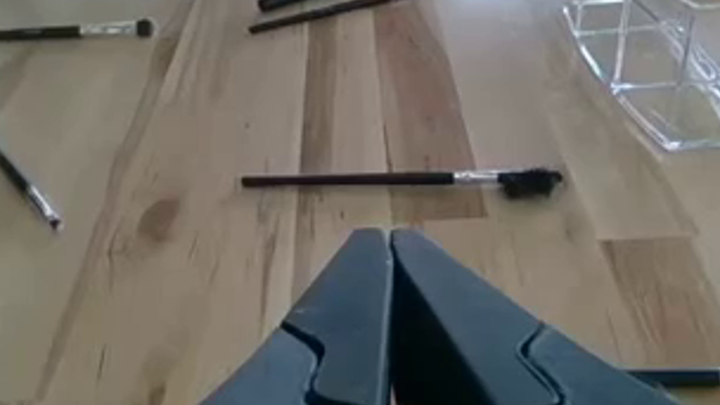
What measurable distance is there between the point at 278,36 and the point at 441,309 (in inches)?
17.52

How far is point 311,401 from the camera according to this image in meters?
0.062

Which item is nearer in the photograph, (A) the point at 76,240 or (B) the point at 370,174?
(A) the point at 76,240

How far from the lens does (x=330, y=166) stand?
0.390 meters

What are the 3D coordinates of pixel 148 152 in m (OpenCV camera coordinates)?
(-0.114, -0.027, 0.405)

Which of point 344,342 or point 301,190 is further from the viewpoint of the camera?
point 301,190

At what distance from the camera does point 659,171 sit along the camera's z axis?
376 millimetres

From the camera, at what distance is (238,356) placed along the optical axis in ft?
0.972

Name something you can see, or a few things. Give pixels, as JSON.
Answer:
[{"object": "clear square holder", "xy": [685, 36]}]

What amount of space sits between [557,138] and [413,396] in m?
0.330

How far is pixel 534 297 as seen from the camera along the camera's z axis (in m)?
0.315

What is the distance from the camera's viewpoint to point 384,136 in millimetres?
409

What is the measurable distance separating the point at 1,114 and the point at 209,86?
0.124 metres

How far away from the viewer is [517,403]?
0.064 m

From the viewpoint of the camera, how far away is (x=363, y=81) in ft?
1.493

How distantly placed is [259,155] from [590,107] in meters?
0.181

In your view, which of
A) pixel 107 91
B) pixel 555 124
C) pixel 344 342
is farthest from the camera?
pixel 107 91

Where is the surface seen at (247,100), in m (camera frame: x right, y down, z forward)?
(-0.066, -0.060, 0.443)
